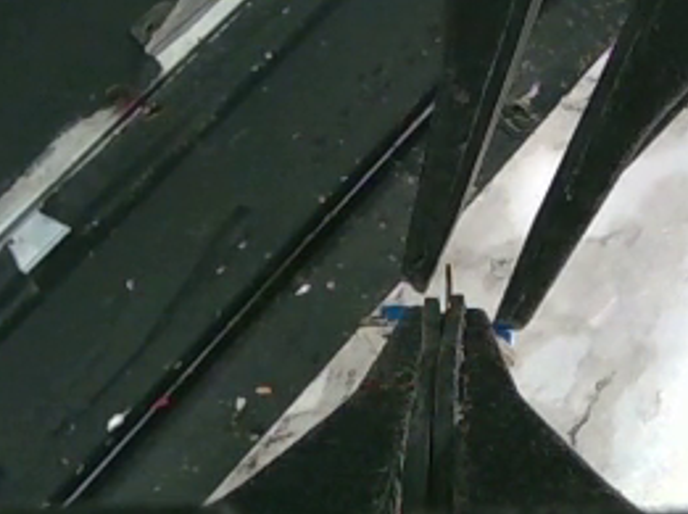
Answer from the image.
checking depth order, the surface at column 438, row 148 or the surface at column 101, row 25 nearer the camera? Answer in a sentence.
Between the surface at column 101, row 25 and the surface at column 438, row 148, the nearer to the camera turns out to be the surface at column 438, row 148.
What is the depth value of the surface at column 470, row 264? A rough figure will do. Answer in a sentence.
The surface at column 470, row 264 has a depth from the camera of 289 mm.
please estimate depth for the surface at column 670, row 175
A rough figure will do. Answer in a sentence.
In camera coordinates, the surface at column 670, row 175 has a depth of 294 mm.
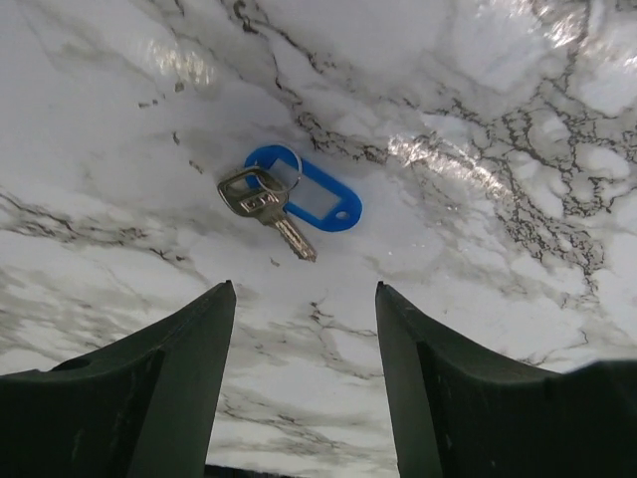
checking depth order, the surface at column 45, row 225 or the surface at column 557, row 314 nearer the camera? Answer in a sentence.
Between the surface at column 557, row 314 and the surface at column 45, row 225, the nearer to the camera turns out to be the surface at column 45, row 225.
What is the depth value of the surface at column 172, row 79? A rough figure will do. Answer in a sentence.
The surface at column 172, row 79 has a depth from the camera of 121 mm.
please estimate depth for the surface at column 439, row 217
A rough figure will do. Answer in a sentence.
In camera coordinates, the surface at column 439, row 217 has a depth of 159 mm.
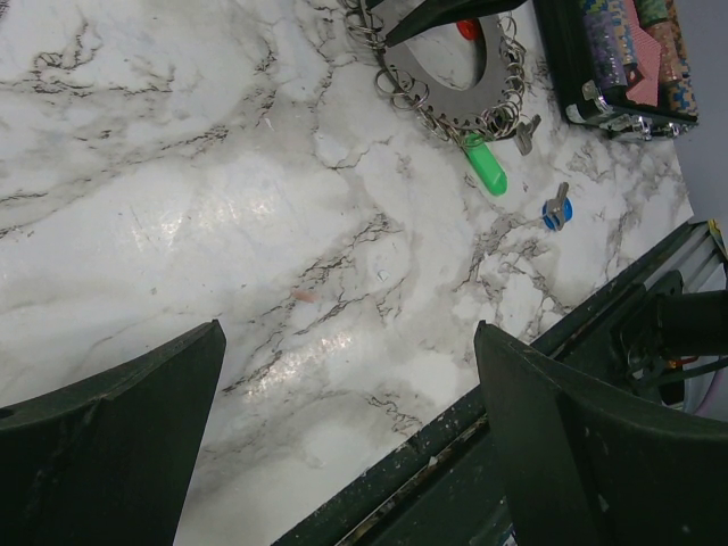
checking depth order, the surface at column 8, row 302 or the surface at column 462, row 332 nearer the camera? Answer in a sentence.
Between the surface at column 462, row 332 and the surface at column 8, row 302, the nearer to the camera turns out to be the surface at column 8, row 302.
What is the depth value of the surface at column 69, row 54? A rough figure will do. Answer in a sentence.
The surface at column 69, row 54 has a depth from the camera of 161 mm.
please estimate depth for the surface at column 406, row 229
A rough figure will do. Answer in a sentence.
In camera coordinates, the surface at column 406, row 229 has a depth of 256 mm.
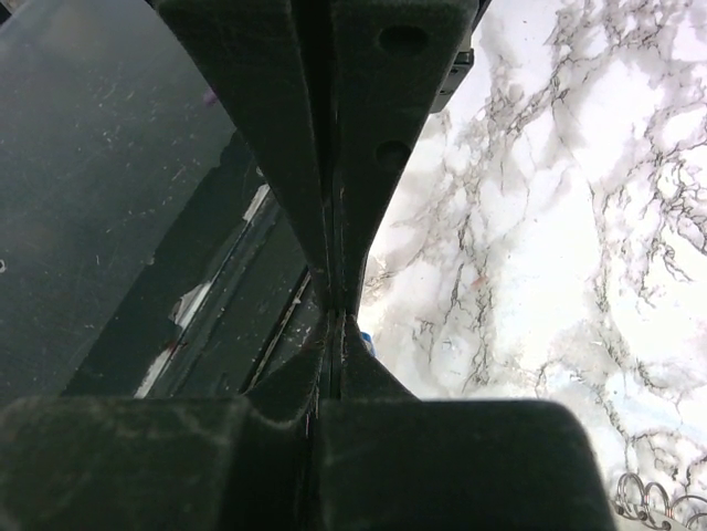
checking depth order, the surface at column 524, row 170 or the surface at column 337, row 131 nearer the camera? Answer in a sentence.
Between the surface at column 337, row 131 and the surface at column 524, row 170, the nearer to the camera turns out to be the surface at column 337, row 131.
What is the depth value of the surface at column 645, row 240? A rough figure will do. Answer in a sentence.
The surface at column 645, row 240 has a depth from the camera of 298 mm.
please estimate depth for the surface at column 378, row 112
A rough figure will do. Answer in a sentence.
In camera coordinates, the surface at column 378, row 112 has a depth of 87 mm.
